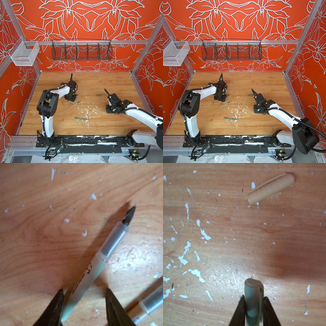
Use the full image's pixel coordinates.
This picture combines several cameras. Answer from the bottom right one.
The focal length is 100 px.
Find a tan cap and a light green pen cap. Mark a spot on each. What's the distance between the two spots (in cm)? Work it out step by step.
Tan cap: at (270, 188), depth ≈ 12.0 cm
Light green pen cap: at (252, 287), depth ≈ 8.1 cm
Gap in the image plane ≈ 9.8 cm
Depth gap = 12.0 - 8.1 = 3.9 cm
Straight-line distance = sqrt(gap in the image plane^2 + depth gap^2) = sqrt(9.8^2 + 3.9^2) = 10.5 cm
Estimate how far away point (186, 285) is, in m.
0.163
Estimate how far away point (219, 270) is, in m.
0.152
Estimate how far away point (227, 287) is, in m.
0.152
